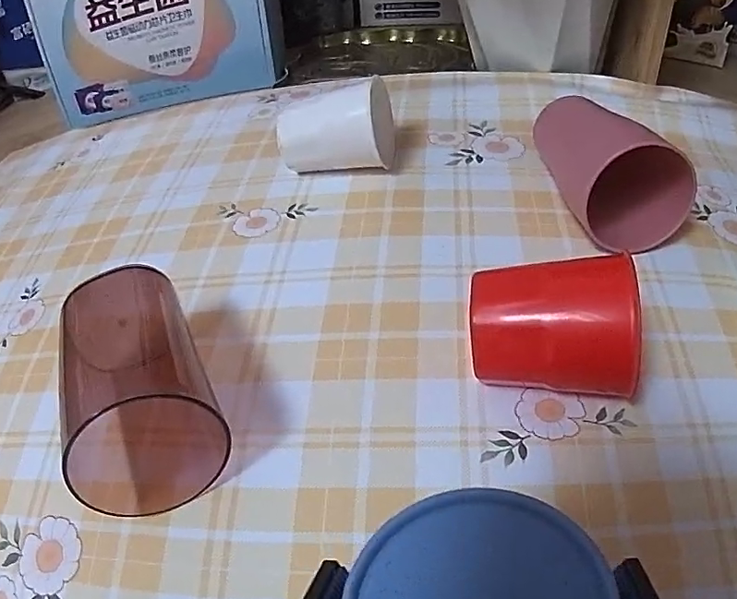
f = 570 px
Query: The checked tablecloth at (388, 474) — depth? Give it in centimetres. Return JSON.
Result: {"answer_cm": 22.9}
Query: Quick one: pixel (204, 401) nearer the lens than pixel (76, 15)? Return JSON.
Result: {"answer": true}
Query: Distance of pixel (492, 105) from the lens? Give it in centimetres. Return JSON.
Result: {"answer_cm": 45.3}
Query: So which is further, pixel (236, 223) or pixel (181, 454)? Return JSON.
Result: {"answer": "pixel (236, 223)"}
